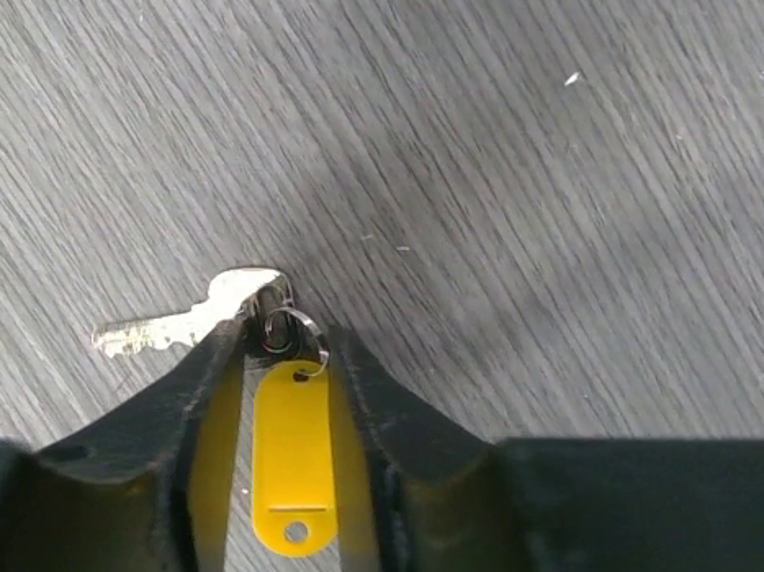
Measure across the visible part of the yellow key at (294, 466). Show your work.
True size ≈ 4.1 cm
Edges: (294, 361), (294, 556)
Size in the image = 556 - 361 = 195 px
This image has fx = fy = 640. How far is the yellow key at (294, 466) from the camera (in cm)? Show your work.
Depth = focal length * true size / size in the image = 640 * 4.1 / 195 = 13.5 cm
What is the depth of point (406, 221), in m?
0.143
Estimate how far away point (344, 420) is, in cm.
10.3
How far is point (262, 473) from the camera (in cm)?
13.5
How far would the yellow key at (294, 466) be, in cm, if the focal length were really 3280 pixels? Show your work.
Depth = focal length * true size / size in the image = 3280 * 4.1 / 195 = 69.0 cm
